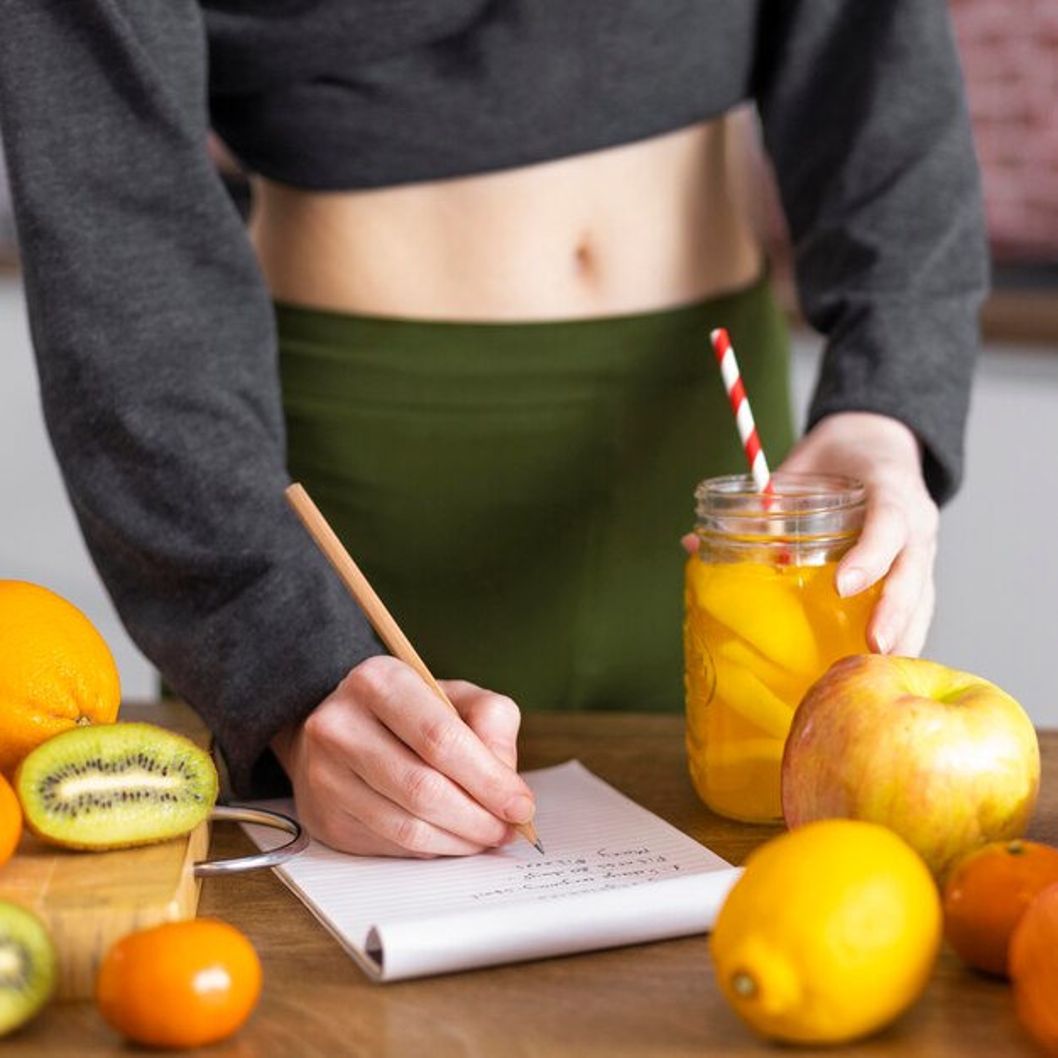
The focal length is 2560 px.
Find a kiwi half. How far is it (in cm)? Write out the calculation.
Pixel: (115, 786)
Edge pixels: (17, 791), (215, 779)
Size in pixels = √((215 - 17)² + (791 - 779)²) = 198 px
True size ≈ 6.6 cm
Distance = focal length × true size / size in pixels = 2560 × 6.6 / 198 = 85.3 cm
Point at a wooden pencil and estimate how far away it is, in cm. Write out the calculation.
Pixel: (370, 604)
Edge pixels: (289, 485), (543, 850)
Size in pixels = √((543 - 289)² + (850 - 485)²) = 445 px
True size ≈ 15.7 cm
Distance = focal length × true size / size in pixels = 2560 × 15.7 / 445 = 90.3 cm
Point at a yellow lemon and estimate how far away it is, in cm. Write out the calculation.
Pixel: (827, 933)
Edge pixels: (737, 1013), (916, 854)
Size in pixels = √((916 - 737)² + (1013 - 854)²) = 239 px
True size ≈ 7.0 cm
Distance = focal length × true size / size in pixels = 2560 × 7.0 / 239 = 75.0 cm
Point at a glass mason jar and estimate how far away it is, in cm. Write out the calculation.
Pixel: (764, 626)
Edge pixels: (724, 815), (791, 474)
Size in pixels = √((791 - 724)² + (815 - 474)²) = 348 px
True size ≈ 13.0 cm
Distance = focal length × true size / size in pixels = 2560 × 13.0 / 348 = 95.6 cm
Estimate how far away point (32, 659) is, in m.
0.89
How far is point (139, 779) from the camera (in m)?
0.86
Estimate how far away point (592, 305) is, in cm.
127.9
